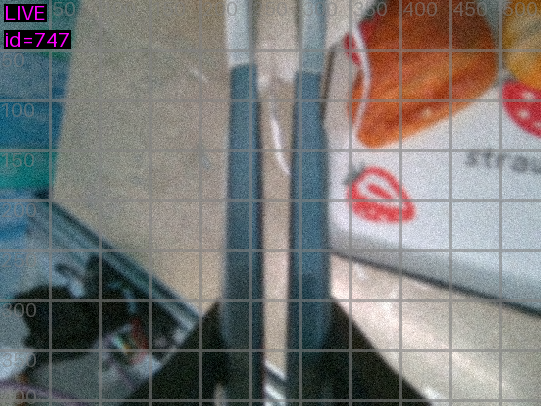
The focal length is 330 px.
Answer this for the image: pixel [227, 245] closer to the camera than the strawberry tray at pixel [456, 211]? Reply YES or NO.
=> YES
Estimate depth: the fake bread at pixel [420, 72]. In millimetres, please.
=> 234
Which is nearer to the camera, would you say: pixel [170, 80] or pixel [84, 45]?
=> pixel [170, 80]
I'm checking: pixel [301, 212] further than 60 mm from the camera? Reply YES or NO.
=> YES
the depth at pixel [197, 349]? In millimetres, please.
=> 64
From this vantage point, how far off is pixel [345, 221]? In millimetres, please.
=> 309
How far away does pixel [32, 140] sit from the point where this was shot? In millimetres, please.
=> 592
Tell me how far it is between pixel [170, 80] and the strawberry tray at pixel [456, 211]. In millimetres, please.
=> 355
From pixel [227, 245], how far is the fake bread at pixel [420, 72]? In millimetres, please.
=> 221
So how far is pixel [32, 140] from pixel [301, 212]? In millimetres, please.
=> 685
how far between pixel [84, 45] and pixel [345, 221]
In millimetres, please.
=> 485
